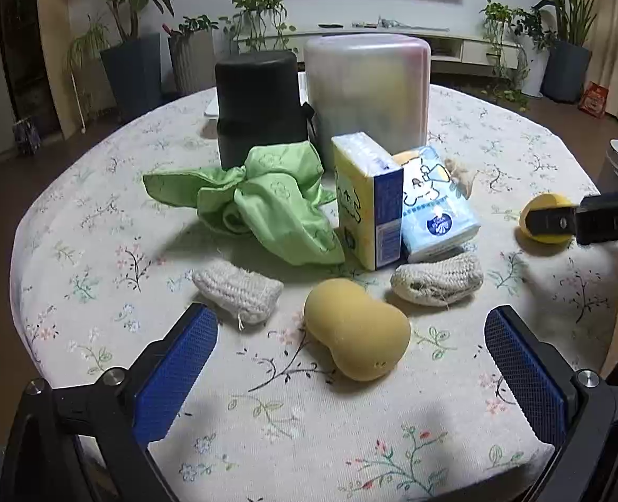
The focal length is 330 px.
Find the distance between the spot at pixel (417, 422) and the camera. [cm]
13.2 cm
How far back from the lens is the spot at pixel (196, 194)? [cm]
20.0 cm
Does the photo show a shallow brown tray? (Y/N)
N
